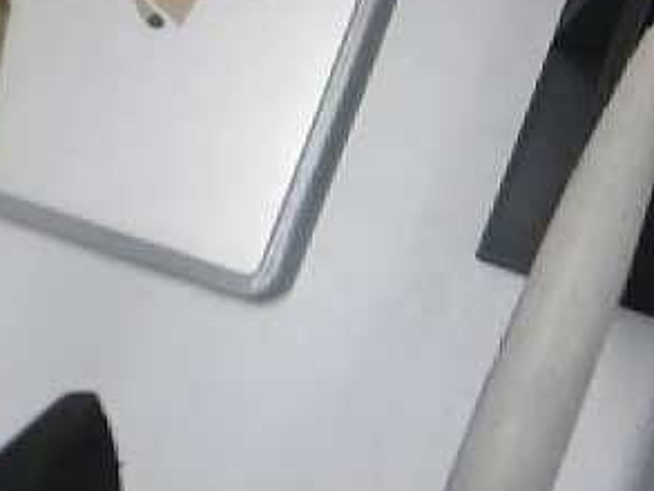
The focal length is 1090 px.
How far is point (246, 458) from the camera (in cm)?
35.5
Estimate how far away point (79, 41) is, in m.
0.38
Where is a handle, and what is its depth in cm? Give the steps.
Pixel: (525, 414)
Edge pixels: (513, 316), (599, 347)
Size in the image = √((599 − 513)² + (347 − 316)²) = 91 px
Physical size ≈ 1.7 cm
Depth = focal length × physical size / size in the image = 1090 × 1.7 / 91 = 20.4 cm
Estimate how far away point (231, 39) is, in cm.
36.7
